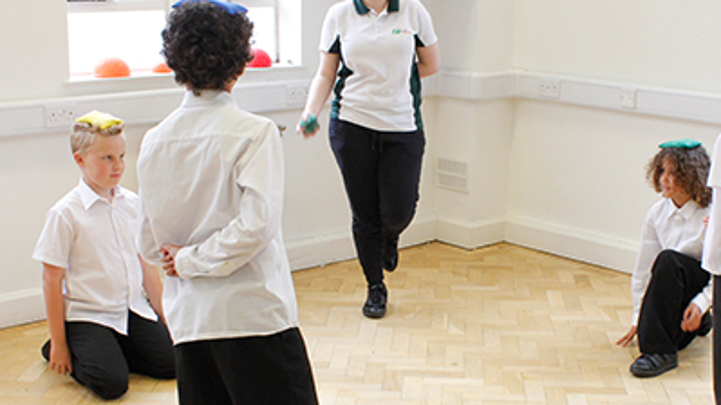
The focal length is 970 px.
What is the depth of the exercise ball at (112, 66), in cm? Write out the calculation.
Edges: (93, 71), (131, 70)
Physical size ≈ 15.2 cm
Size in the image = √((131 − 93)² + (71 − 70)²) = 38 px
Depth = focal length × physical size / size in the image = 970 × 15.2 / 38 = 388.0 cm
